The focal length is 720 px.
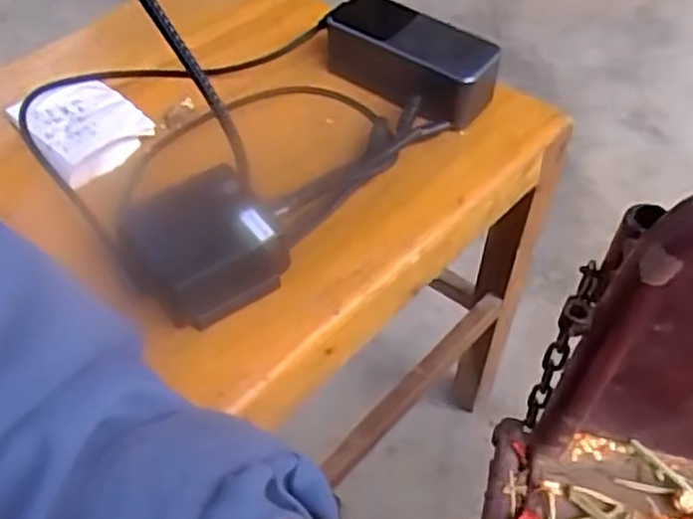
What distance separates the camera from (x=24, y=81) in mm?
577

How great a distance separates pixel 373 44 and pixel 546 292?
1.796 ft

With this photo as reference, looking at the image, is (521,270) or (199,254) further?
(521,270)

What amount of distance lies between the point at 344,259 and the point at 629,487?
211 millimetres

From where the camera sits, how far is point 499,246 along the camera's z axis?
0.66 metres

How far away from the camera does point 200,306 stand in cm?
42.6

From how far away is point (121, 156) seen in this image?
0.53 m

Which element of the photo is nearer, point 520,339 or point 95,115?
point 95,115

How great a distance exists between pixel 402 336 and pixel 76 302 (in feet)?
2.14

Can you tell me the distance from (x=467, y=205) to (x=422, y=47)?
12.4 centimetres

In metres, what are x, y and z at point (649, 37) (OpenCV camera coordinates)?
(0.560, -0.411, 1.334)

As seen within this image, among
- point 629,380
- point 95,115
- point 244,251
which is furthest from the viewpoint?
point 95,115

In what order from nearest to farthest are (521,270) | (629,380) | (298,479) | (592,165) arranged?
1. (298,479)
2. (629,380)
3. (521,270)
4. (592,165)

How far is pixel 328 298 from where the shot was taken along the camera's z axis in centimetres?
44.7

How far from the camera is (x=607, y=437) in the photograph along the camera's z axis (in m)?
0.39

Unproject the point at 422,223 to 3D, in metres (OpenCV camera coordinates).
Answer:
(0.051, -0.025, 0.488)

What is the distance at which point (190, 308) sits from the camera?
0.42 metres

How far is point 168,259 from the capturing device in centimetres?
43.1

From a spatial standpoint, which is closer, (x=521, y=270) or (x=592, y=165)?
(x=521, y=270)

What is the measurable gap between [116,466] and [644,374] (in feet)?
0.87

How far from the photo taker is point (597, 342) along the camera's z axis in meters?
0.31

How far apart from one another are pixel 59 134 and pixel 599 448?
16.62 inches

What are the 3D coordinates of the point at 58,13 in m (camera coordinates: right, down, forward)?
(-0.582, -0.497, 1.457)
